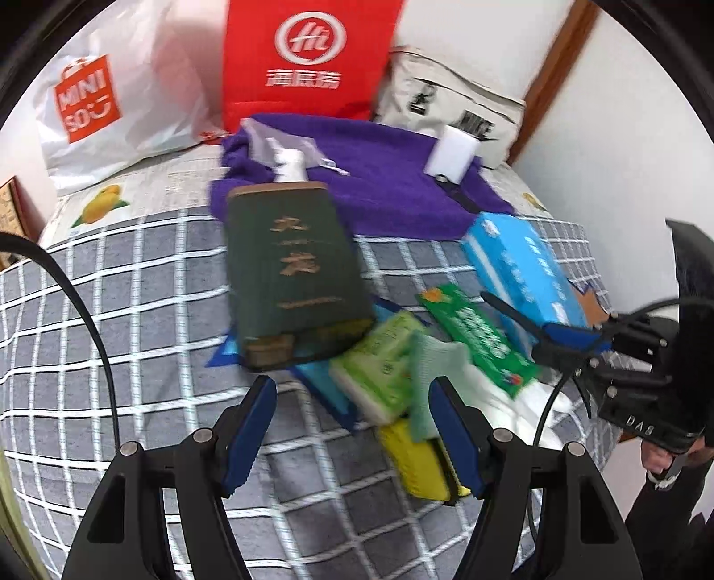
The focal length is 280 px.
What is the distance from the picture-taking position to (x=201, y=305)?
0.183 metres

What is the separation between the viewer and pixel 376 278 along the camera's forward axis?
239 millimetres

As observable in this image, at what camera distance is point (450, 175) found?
343 mm

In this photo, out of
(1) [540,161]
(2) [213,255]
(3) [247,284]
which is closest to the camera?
(3) [247,284]

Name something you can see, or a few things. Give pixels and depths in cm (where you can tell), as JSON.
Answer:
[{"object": "light green tissue pack", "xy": [379, 365], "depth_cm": 16.6}, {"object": "dark green tin", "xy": [290, 272], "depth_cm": 14.8}, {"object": "white Miniso bag", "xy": [103, 93]}, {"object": "red bag", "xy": [308, 62]}, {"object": "small white spray bottle", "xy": [290, 162], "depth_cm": 25.7}, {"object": "green sachet", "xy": [472, 330], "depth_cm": 22.1}]

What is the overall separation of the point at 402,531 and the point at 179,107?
474mm

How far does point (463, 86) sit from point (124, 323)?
0.564 meters

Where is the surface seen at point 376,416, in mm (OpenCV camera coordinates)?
(15, 65, 159)

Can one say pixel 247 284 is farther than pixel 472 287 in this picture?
No

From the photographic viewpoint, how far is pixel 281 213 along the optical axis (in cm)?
16.8

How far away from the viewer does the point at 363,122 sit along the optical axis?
336mm

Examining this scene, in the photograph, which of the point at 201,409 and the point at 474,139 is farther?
the point at 474,139

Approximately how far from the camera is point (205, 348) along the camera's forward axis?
170mm

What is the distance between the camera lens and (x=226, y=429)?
0.251ft

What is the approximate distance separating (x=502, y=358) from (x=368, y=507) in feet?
0.512

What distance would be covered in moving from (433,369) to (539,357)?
0.260 feet

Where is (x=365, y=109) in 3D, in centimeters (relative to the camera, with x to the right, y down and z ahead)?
(2.0, -30.6, 33.6)

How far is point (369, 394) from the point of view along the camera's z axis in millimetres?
160
